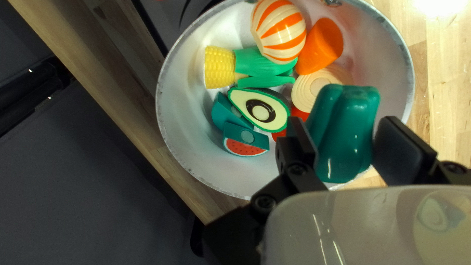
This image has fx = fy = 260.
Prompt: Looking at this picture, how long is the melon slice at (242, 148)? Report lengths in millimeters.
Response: 50

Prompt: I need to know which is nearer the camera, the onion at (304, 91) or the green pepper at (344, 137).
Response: green pepper

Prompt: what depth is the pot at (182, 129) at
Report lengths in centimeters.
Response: 23.6

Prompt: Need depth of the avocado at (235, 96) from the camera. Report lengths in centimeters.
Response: 24.8

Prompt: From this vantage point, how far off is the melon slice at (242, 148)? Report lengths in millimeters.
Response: 276

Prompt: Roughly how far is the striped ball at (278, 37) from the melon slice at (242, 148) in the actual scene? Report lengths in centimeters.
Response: 12.1

